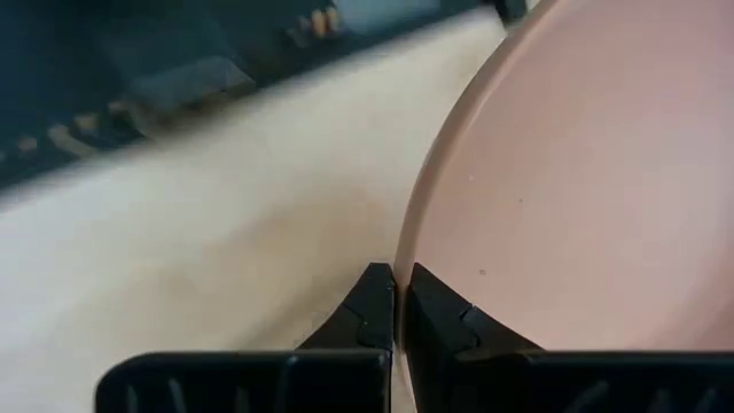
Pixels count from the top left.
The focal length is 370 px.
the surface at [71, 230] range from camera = 0.155 m
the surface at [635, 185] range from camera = 0.129 m
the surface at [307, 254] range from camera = 0.197 m
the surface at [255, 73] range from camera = 0.199 m
